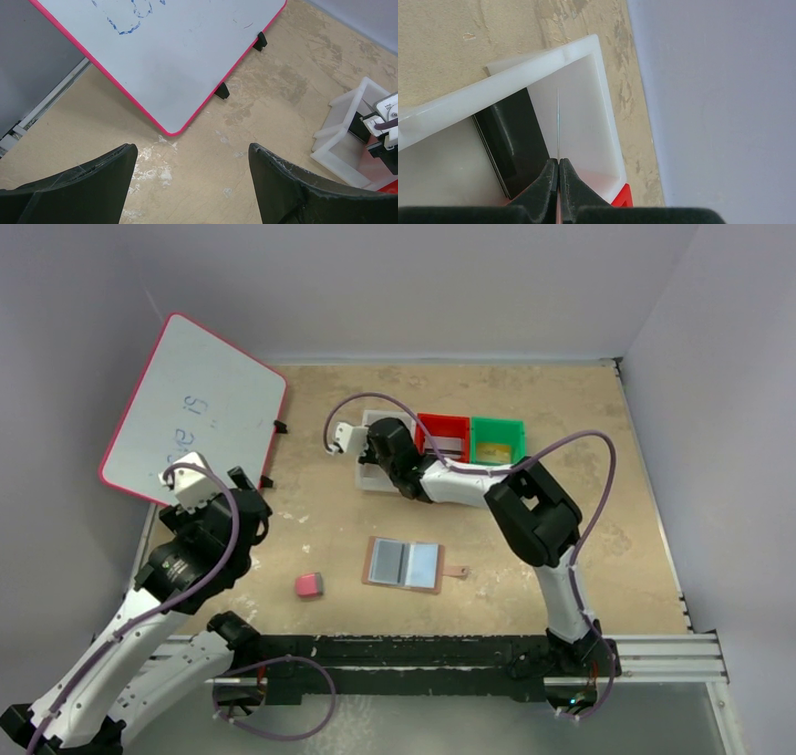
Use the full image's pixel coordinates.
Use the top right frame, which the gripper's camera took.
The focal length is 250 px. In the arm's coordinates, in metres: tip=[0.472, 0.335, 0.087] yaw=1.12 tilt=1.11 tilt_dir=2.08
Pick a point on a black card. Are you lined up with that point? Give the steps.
Black card: pixel (512, 139)
Where the gripper would land, going straight down: (496, 153)
Error right in the picture ≈ 0.014 m
Error up in the picture ≈ 0.009 m
Picture right, in the arm's axes = (cos(yaw), sin(yaw)) = (cos(1.12), sin(1.12)) = (0.436, 0.900)
Picture up, in the arm's axes = (-sin(yaw), cos(yaw)) = (-0.900, 0.436)
Move = error right · picture right + error up · picture up = 0.014 · (0.436, 0.900) + 0.009 · (-0.900, 0.436) = (-0.002, 0.017) m
Target = tip + move = (0.472, 0.335) + (-0.002, 0.017) = (0.470, 0.352) m
Distance to move = √((-0.002)² + 0.017²) = 0.017 m
Lined up (within 0.02 m)? 0.017 < 0.02, so yes
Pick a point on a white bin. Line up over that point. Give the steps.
White bin: pixel (481, 95)
Where the gripper would land, going straight down: (496, 153)
Error right in the picture ≈ -0.055 m
Error up in the picture ≈ 0.036 m
Picture right, in the arm's axes = (cos(yaw), sin(yaw)) = (cos(1.12), sin(1.12)) = (0.436, 0.900)
Picture up, in the arm's axes = (-sin(yaw), cos(yaw)) = (-0.900, 0.436)
Move = error right · picture right + error up · picture up = -0.055 · (0.436, 0.900) + 0.036 · (-0.900, 0.436) = (-0.056, -0.034) m
Target = tip + move = (0.472, 0.335) + (-0.056, -0.034) = (0.416, 0.301) m
Distance to move = √((-0.056)² + (-0.034)²) = 0.066 m
Already lined up (within 0.02 m)? 0.066 ≥ 0.02, so no
